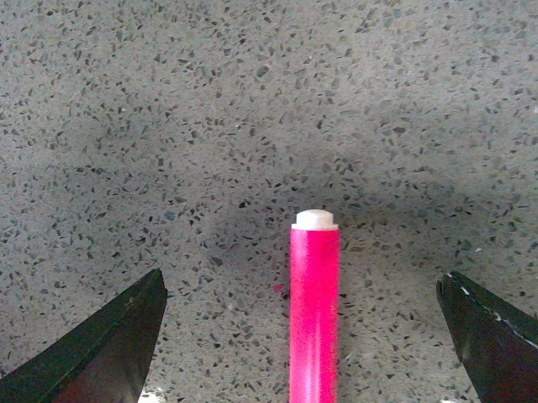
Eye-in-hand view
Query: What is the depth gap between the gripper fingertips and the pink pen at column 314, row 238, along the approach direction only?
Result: Around 1.0 centimetres forward.
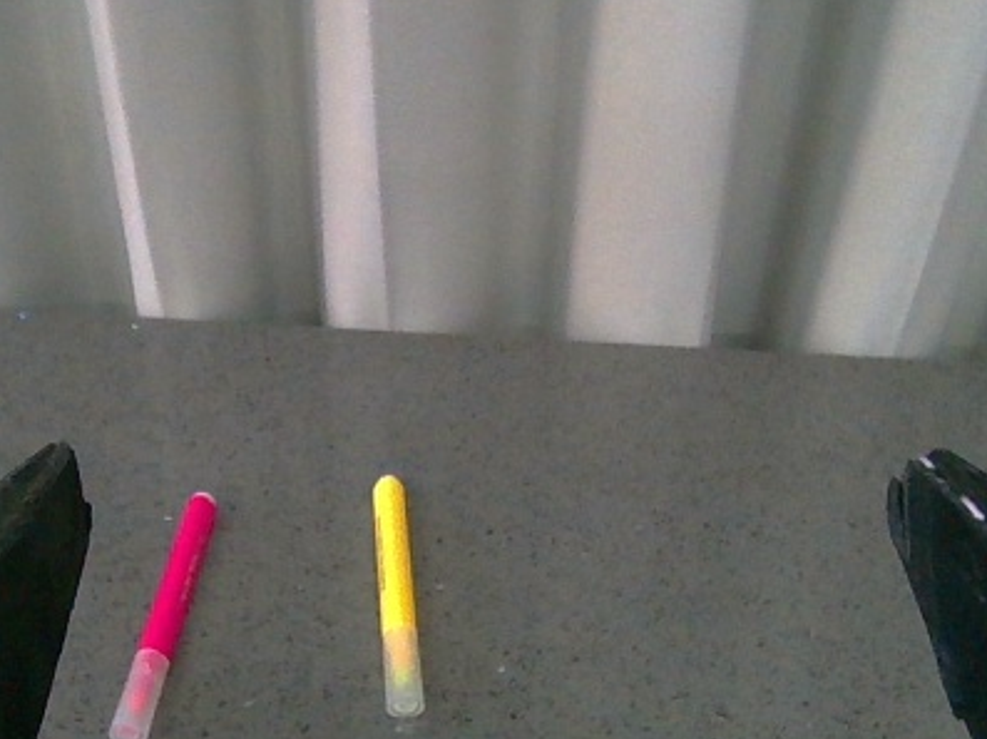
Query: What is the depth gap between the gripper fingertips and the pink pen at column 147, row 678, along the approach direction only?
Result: Around 19.1 centimetres forward.
